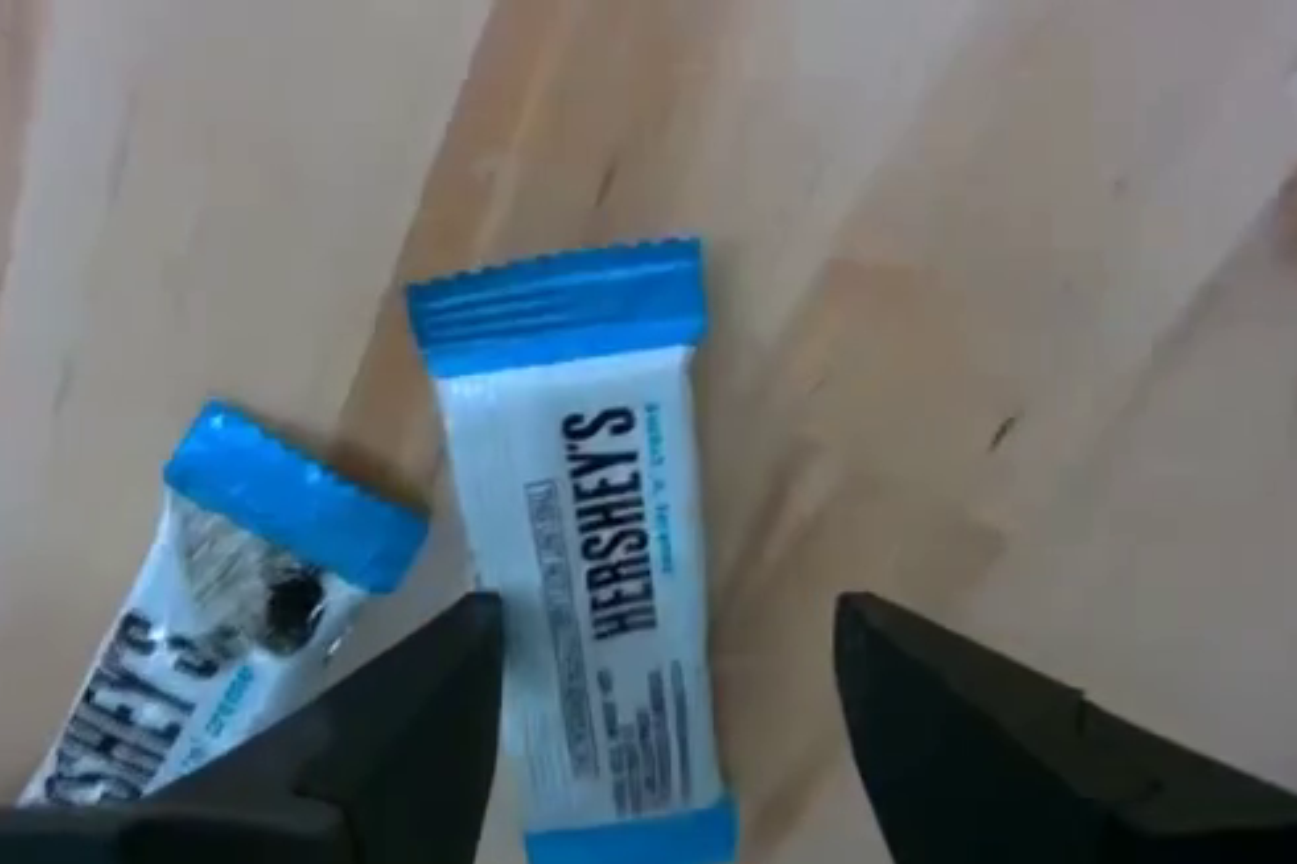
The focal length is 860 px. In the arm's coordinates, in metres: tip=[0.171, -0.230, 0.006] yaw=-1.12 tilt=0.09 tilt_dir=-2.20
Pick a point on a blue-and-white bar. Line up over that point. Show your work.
Blue-and-white bar: at (603, 564)
Going straight down, the gripper lands at: (668, 608)
Offset right in the image ≈ -0.009 m
Offset up in the image ≈ 0.007 m
Image right, in the arm's axes = (cos(yaw), sin(yaw)) = (cos(-1.12), sin(-1.12)) = (0.436, -0.900)
Image up, in the arm's axes = (-sin(yaw), cos(yaw)) = (0.900, 0.436)
Move = offset right × image right + offset up × image up = -0.009 × (0.436, -0.900) + 0.007 × (0.900, 0.436) = (0.002, 0.011) m
New position = tip + move = (0.171, -0.230) + (0.002, 0.011) = (0.173, -0.219) m
Distance to move = √(0.002² + 0.011²) = 0.011 m
Lined up before moving (within 0.02 m)? 0.011 < 0.02, so yes
